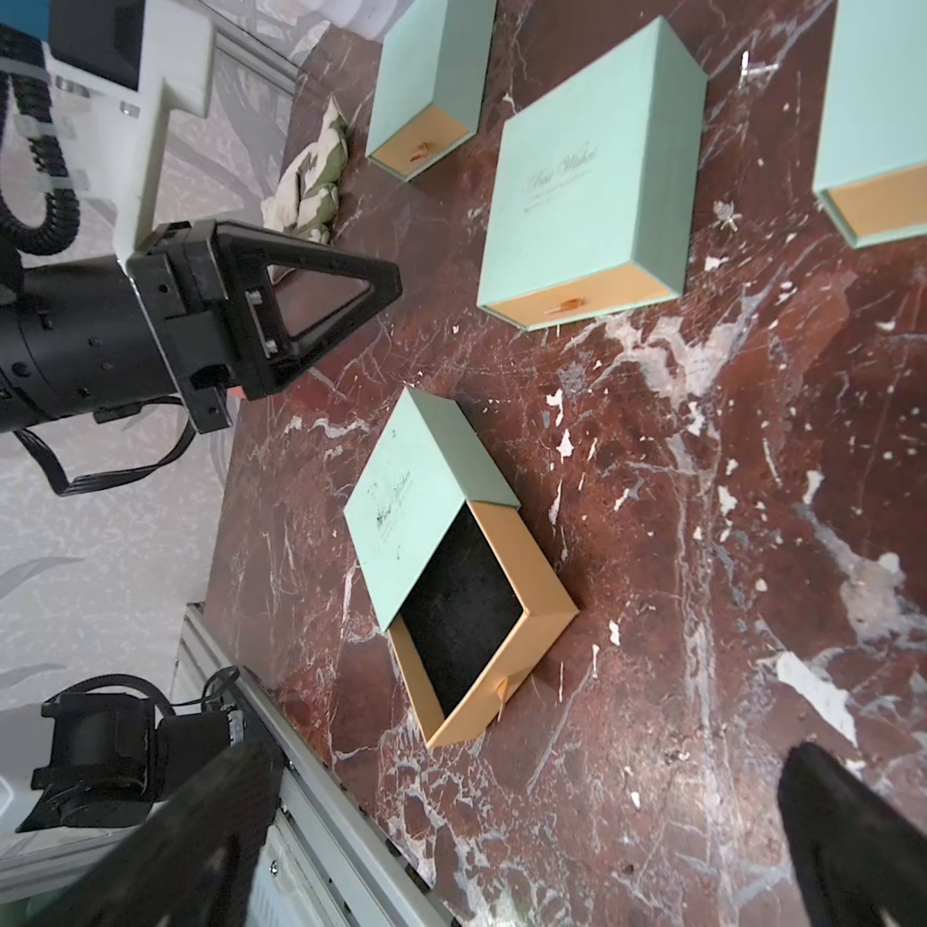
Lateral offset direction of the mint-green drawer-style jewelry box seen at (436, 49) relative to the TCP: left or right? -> left
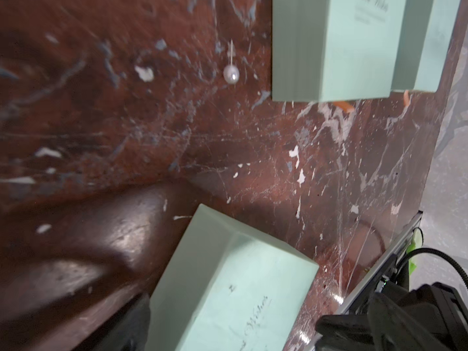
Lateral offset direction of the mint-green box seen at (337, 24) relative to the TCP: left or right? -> right
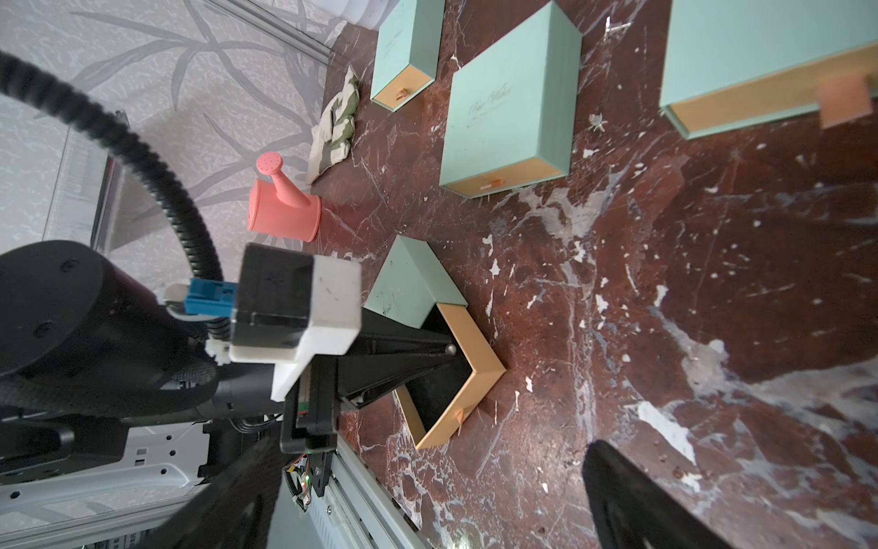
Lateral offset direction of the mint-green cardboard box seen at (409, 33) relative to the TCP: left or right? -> left
